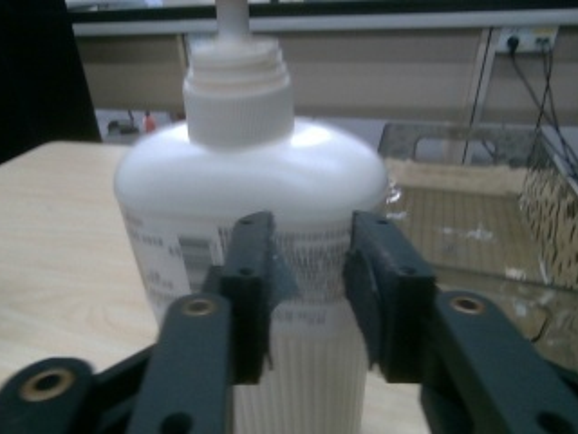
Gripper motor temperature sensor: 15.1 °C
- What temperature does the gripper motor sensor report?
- 15.1 °C
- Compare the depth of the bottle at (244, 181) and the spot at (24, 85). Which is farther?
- The spot at (24, 85).
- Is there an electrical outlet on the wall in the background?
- Yes, an electrical outlet is visible on the wall.
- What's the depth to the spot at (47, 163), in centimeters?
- 59.0 centimeters.
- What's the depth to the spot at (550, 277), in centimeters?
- 32.3 centimeters.
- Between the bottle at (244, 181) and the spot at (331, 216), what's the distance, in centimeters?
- 3.1 centimeters.
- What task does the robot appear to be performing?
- Grasping a white plastic bottle.
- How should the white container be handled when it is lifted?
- Keep it upright and grip it gently.
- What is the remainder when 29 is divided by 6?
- The remainder is 5.
